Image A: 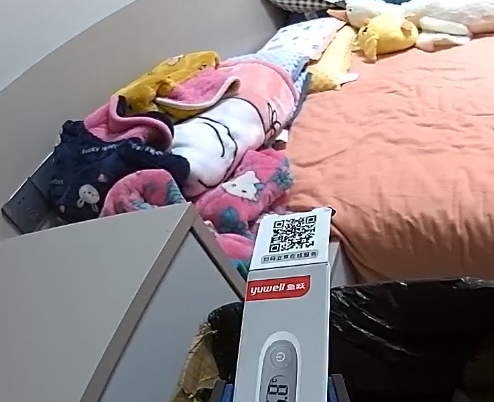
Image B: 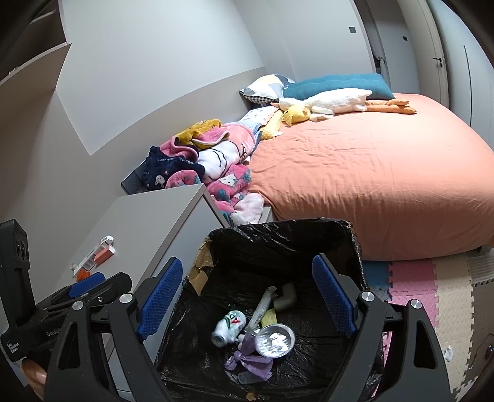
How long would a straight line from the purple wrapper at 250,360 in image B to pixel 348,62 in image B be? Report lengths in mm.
About 2984 mm
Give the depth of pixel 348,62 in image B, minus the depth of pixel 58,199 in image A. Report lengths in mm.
978 mm
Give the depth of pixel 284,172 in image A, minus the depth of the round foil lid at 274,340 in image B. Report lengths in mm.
463 mm
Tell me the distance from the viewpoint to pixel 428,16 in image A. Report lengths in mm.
About 1218 mm
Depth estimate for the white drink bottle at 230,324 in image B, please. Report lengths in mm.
About 396 mm
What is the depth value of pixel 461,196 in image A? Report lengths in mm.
About 660 mm
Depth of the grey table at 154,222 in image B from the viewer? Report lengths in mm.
About 379 mm
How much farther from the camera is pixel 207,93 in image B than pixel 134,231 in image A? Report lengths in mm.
722 mm
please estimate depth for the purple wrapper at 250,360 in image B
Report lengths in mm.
About 307 mm
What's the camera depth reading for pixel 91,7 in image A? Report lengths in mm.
About 907 mm
